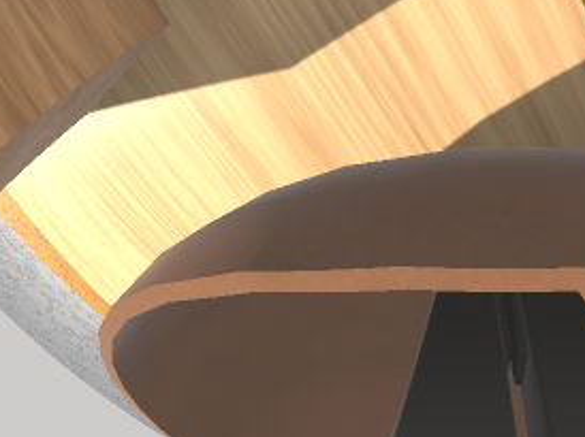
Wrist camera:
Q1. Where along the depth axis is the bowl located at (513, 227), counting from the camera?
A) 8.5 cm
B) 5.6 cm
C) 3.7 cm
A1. C

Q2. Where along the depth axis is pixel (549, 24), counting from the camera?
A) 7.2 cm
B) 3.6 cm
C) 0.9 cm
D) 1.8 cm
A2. A

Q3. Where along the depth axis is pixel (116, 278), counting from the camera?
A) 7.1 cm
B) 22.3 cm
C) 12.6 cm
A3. B

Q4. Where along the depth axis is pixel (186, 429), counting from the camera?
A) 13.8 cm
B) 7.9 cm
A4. A

